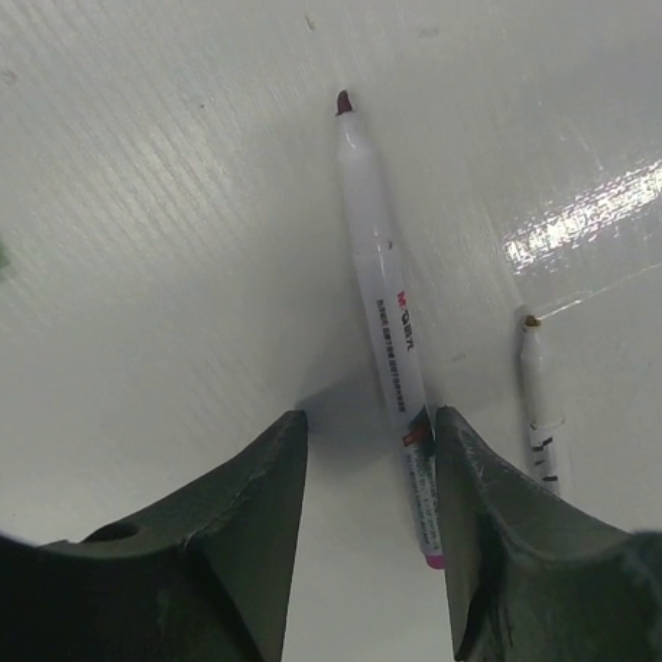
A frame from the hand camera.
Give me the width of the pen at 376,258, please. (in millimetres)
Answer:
Around 10 millimetres.
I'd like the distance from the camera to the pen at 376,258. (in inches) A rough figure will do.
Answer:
Around 5 inches.
